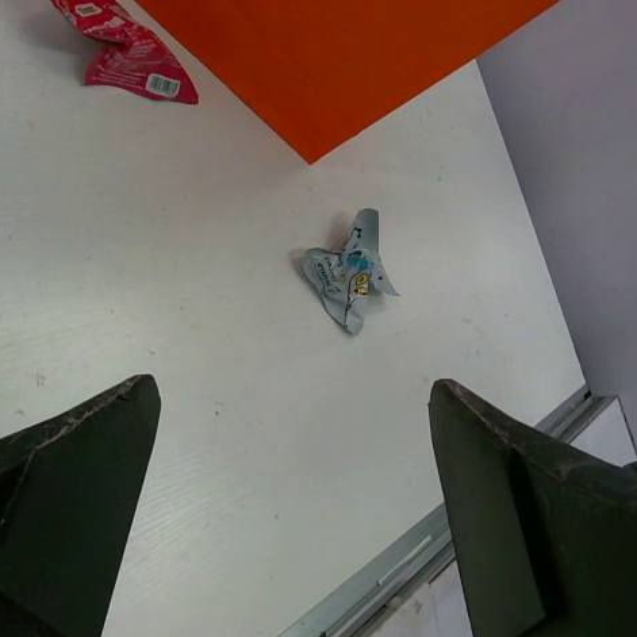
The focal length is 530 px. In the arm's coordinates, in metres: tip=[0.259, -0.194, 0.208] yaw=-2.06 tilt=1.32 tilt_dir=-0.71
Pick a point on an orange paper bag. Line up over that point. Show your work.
Orange paper bag: at (322, 68)
Spot straight below the gripper: (70, 452)
Offset right in the picture ~ 0.102 m
Offset up in the picture ~ 0.271 m
Picture right, in the arm's axes = (cos(yaw), sin(yaw)) = (cos(-2.06), sin(-2.06)) = (-0.470, -0.883)
Picture up, in the arm's axes = (-sin(yaw), cos(yaw)) = (0.883, -0.470)
Move = offset right * picture right + offset up * picture up = 0.102 * (-0.470, -0.883) + 0.271 * (0.883, -0.470) = (0.191, -0.217) m
New position = tip + move = (0.259, -0.194) + (0.191, -0.217) = (0.450, -0.411) m
Distance to move = sqrt(0.191**2 + (-0.217)**2) = 0.289 m
Lined up already (within 0.02 m)? 0.289 >= 0.02, so no
